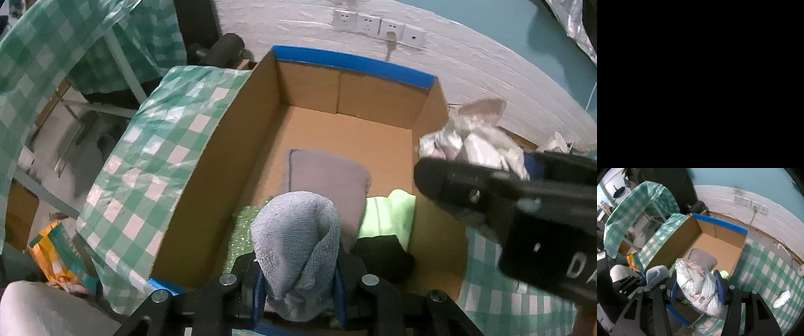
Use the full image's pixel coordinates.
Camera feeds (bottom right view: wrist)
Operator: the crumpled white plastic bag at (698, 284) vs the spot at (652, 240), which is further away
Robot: the spot at (652, 240)
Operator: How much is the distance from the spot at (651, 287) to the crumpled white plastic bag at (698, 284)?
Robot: around 10.5 centimeters
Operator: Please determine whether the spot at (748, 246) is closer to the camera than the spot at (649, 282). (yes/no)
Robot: no
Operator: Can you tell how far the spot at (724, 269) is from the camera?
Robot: around 27.4 centimeters
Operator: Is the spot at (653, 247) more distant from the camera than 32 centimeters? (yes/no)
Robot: yes
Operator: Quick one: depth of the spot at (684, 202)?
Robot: around 79.6 centimeters
